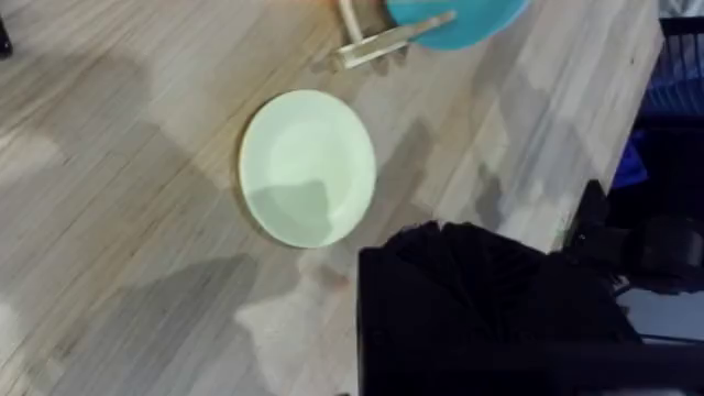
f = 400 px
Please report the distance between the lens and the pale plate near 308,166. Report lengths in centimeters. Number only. 29.6
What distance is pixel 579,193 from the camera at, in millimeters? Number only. 571
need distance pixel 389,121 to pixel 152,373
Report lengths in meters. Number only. 0.254
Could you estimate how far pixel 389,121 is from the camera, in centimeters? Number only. 34.7
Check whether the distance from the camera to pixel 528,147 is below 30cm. no
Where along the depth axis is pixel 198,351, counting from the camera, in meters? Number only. 0.255
